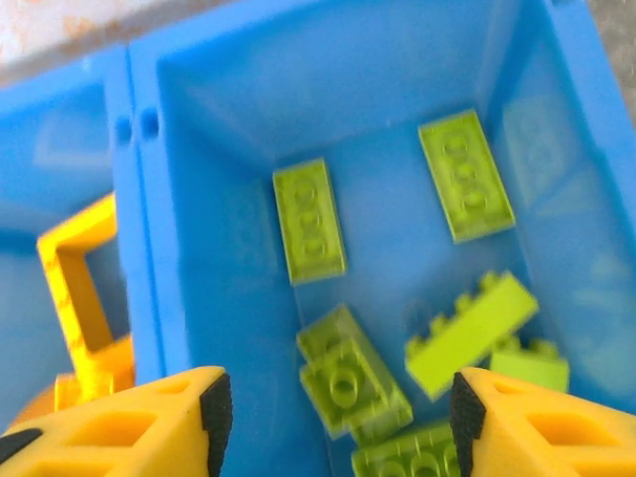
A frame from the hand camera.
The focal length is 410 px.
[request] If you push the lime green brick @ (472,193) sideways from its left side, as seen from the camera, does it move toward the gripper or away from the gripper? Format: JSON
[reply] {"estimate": "away from the gripper"}
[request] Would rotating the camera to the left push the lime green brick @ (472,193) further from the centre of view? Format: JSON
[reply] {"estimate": "yes"}
